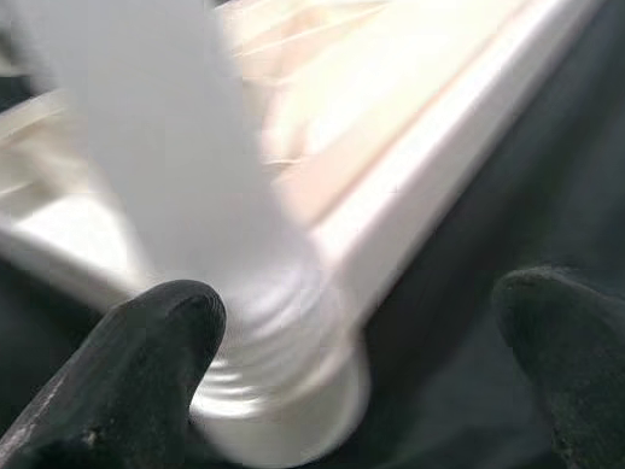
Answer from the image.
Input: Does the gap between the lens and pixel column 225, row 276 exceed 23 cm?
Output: No
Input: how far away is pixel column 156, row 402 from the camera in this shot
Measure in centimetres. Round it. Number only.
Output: 7
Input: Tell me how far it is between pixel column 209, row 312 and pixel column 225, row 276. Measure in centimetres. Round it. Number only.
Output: 2
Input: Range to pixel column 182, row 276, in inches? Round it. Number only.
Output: 4
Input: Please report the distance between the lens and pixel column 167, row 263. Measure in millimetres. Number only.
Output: 113
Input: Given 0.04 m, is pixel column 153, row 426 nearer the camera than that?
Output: No
